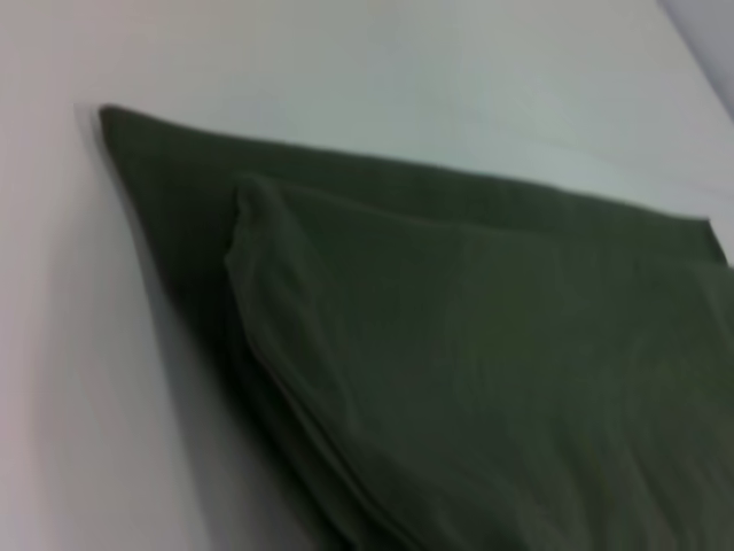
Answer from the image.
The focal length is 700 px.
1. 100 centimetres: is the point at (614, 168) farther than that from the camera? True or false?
false
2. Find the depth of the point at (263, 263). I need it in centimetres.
27.6 centimetres
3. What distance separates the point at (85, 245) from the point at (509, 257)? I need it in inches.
9.2 inches
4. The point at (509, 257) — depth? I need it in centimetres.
39.0 centimetres
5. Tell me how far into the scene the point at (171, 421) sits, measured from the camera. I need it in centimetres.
22.6 centimetres
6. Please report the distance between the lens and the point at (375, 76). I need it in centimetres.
40.6 centimetres
